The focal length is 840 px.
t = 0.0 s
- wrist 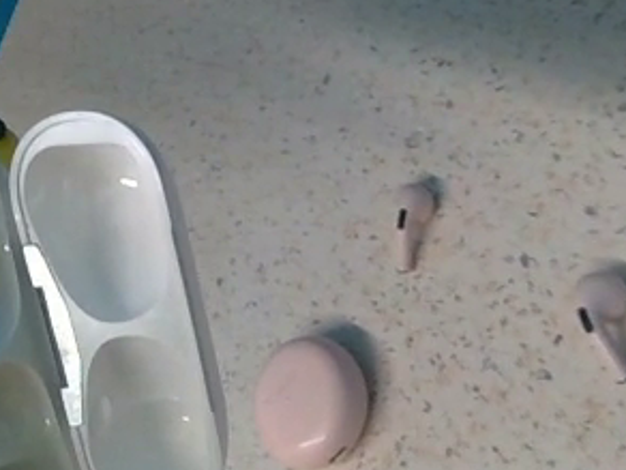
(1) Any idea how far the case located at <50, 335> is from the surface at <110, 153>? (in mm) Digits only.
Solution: 26
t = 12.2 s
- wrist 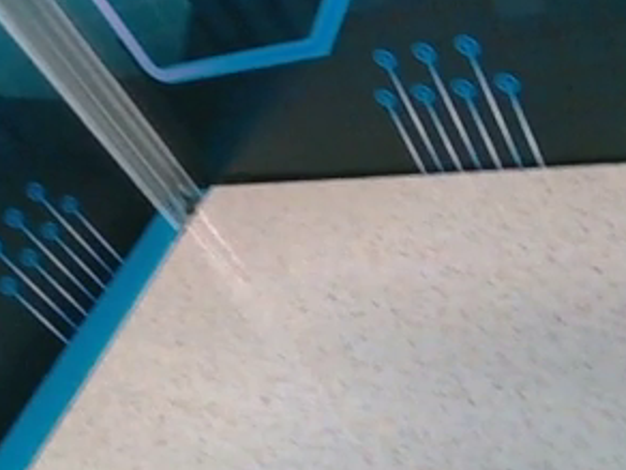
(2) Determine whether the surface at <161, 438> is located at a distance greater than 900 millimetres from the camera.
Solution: no
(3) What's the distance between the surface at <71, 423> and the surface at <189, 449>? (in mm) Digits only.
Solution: 155
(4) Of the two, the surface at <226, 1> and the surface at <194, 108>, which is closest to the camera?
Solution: surface at <226, 1>
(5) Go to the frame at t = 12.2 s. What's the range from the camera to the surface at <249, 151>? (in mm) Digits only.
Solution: 866
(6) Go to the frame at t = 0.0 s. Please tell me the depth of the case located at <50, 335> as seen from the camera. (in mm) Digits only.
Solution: 114
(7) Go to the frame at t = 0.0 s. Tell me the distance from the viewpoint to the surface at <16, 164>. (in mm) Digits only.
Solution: 110
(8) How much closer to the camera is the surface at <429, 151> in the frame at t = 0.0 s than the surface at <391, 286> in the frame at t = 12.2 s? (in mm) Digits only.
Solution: 363
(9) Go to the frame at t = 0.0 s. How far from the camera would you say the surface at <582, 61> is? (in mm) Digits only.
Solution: 292
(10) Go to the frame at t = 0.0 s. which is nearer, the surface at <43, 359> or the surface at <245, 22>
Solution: surface at <43, 359>
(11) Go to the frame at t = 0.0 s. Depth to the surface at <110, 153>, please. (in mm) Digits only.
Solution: 112
